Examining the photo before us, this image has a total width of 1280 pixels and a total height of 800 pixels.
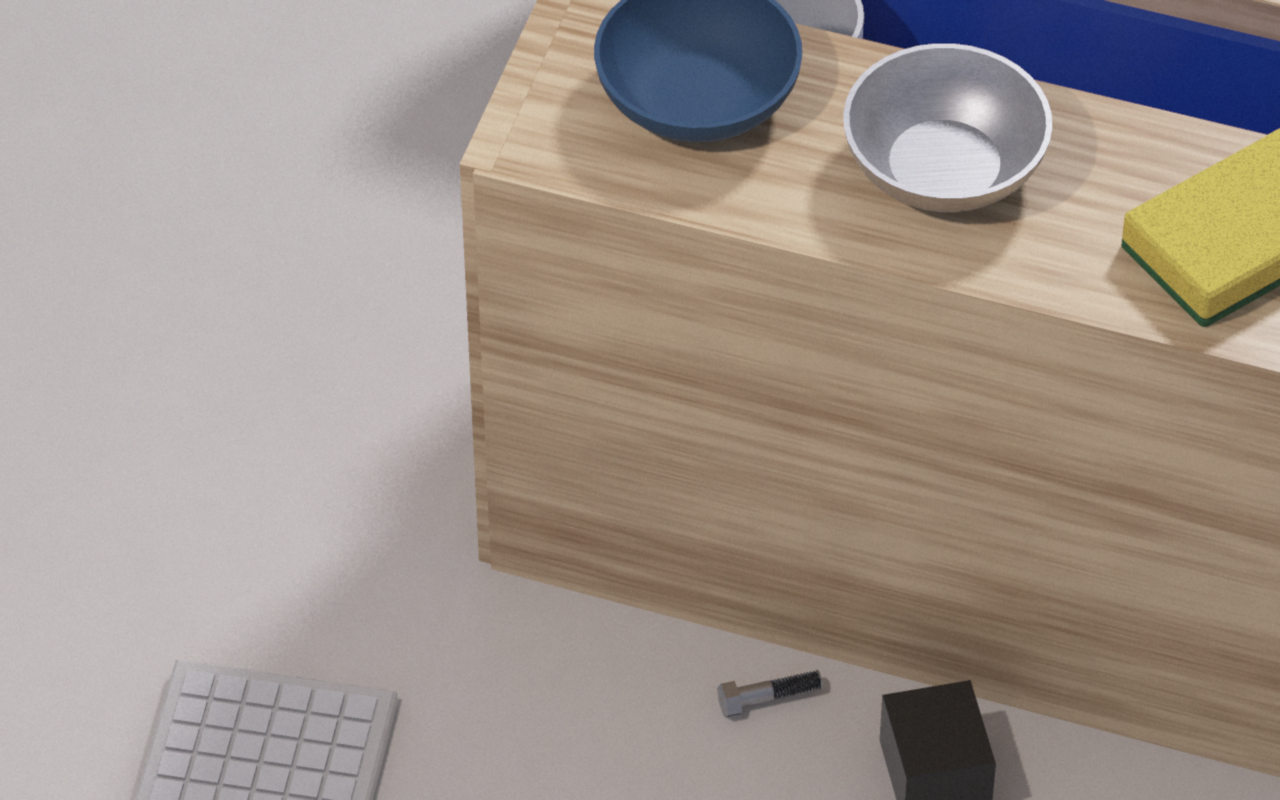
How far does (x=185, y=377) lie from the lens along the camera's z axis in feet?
9.496

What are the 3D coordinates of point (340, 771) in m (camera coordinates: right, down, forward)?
(-0.169, 0.209, 2.692)

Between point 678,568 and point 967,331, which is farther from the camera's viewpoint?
point 678,568

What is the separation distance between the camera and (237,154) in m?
3.008

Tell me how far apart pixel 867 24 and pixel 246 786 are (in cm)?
56.0

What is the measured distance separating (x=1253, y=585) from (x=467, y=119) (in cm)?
68.4

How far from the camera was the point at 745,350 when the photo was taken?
2.570 metres

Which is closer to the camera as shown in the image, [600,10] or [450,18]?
[600,10]

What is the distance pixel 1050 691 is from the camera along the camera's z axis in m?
2.716

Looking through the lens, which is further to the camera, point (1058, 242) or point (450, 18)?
point (450, 18)

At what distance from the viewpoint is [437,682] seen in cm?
275.1

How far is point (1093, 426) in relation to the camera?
2525mm

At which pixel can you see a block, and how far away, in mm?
(937, 744), 2667 mm

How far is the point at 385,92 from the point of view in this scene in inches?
119.72

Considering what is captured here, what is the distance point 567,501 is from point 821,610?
0.518ft

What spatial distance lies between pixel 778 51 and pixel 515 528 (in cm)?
36.1

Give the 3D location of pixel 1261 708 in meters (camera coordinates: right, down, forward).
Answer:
(0.347, 0.172, 2.665)

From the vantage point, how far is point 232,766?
269.4cm
